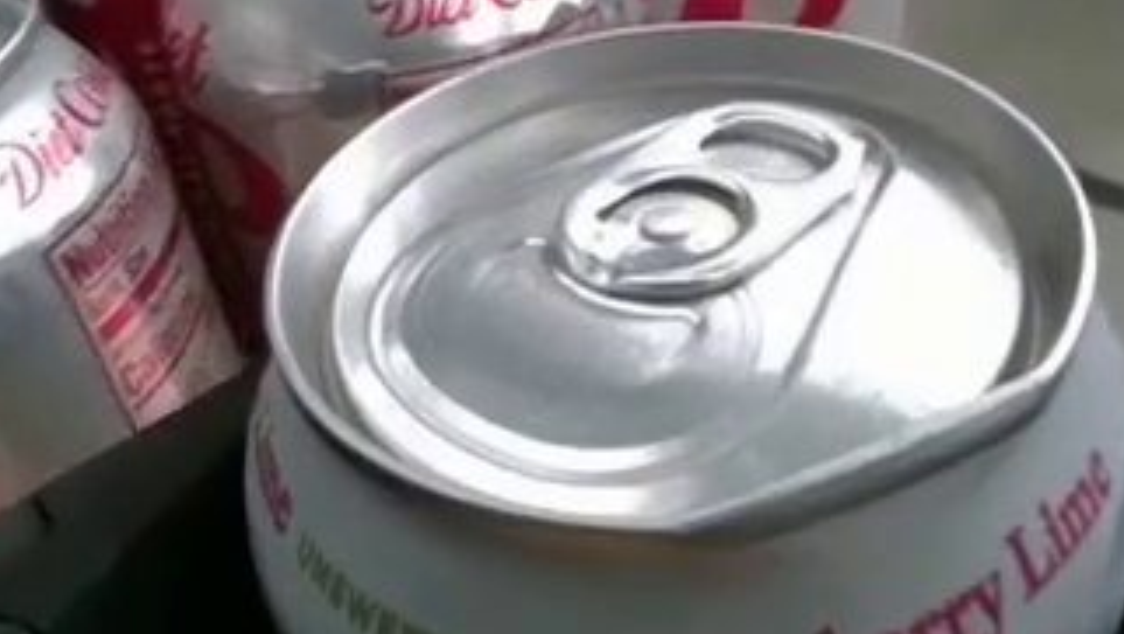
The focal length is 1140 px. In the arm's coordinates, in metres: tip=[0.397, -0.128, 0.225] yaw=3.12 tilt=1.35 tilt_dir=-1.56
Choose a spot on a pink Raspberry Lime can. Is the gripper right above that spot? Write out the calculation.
Pink Raspberry Lime can: pixel (684, 453)
Going straight down, the gripper lands at: (707, 399)
Error right in the image ≈ -0.001 m
Error up in the image ≈ -0.034 m
Image right, in the arm's axes = (cos(yaw), sin(yaw)) = (cos(3.12), sin(3.12)) = (-1.000, 0.022)
Image up, in the arm's axes = (-sin(yaw), cos(yaw)) = (-0.022, -1.000)
Move = error right × image right + error up × image up = -0.001 × (-1.000, 0.022) + (-0.034) × (-0.022, -1.000) = (0.002, 0.034) m
Target = tip + move = (0.397, -0.128) + (0.002, 0.034) = (0.399, -0.094) m
Length of the move = √(0.002² + 0.034²) = 0.034 m
Lined up (within 0.02 m)? 0.034 ≥ 0.02, so no
